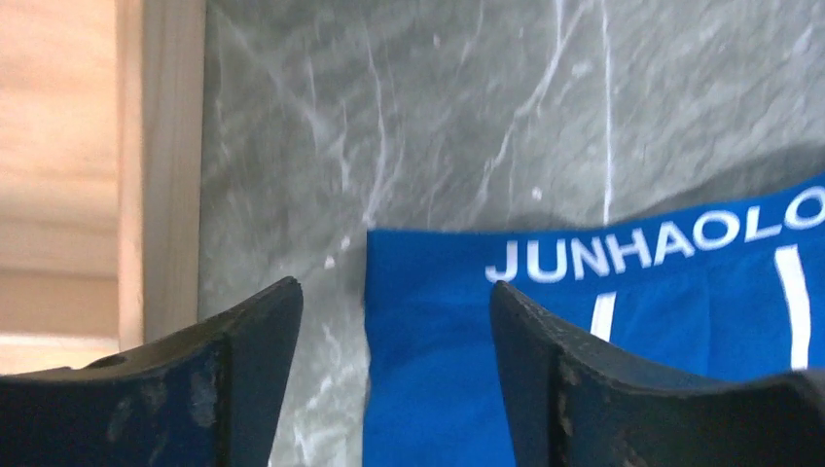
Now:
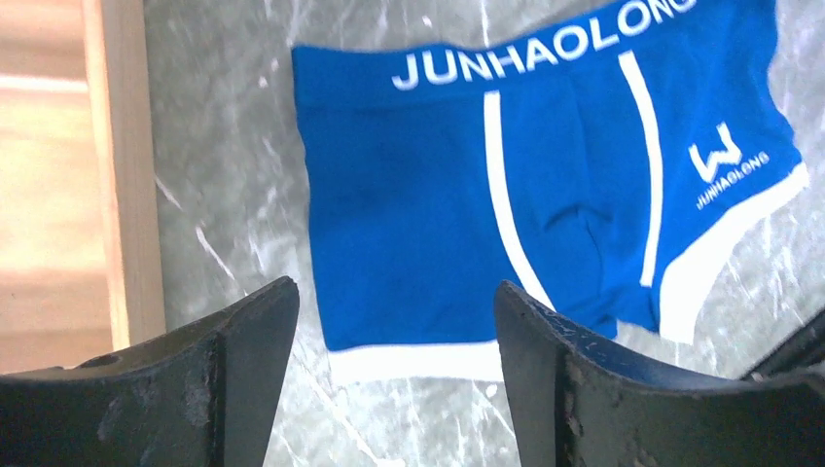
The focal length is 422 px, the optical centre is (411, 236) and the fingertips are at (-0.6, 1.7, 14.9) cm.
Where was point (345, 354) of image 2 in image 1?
out of view
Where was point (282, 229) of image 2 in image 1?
[333, 420]
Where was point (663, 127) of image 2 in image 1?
[817, 335]
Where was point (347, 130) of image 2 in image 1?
[423, 329]
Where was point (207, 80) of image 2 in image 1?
[265, 259]
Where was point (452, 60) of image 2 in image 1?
[563, 252]
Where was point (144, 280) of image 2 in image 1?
out of view
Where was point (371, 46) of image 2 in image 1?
[464, 223]
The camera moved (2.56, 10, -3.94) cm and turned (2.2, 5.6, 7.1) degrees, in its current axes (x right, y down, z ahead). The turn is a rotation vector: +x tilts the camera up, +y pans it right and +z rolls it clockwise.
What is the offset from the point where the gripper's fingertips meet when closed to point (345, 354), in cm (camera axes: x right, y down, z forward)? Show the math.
Same point in image 1: out of view, so can't triangulate
Estimated depth ≈ 23.9 cm
Right of the camera = (x - centre x) * depth / focal length = (345 - 411) * 23.9 / 422 = -3.7 cm
Down from the camera = (y - centre y) * depth / focal length = (354 - 236) * 23.9 / 422 = 6.7 cm
Offset = (right, down, depth) - fingertips = (-3.7, 6.7, 23.9) - (-0.6, 1.7, 14.9) = (-3.1, 5.0, 9.0) cm
Between the fingers? no
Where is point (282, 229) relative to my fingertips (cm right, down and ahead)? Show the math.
Same point in image 1: (333, 420)
Lens distortion: small
Without the rotation = (333, 420) rotated by (-2.2, -5.6, -7.1) degrees = (313, 455)
Disparity in y = 455 - 229 = 226 px
Pixels from centre = 455 - 236 = 219 px
Depth = (focal length * move down - pixels from centre * move ahead) / disparity = (422 * 10 - 219 * (-3.94)) / 226 = (4220 - (-862.86)) / 226 = 5082.86 / 226 = 22.5 cm
Right of the camera = (x - centre x) * depth / focal length = (282 - 411) * 22.5 / 422 = -6.9 cm
Down from the camera = (y - centre y) * depth / focal length = (229 - 236) * 22.5 / 422 = -0.4 cm
Offset = (right, down, depth) - fingertips = (-6.9, -0.4, 22.5) - (-0.6, 1.7, 14.9) = (-6.3, -2.1, 7.6) cm
Between the fingers? no
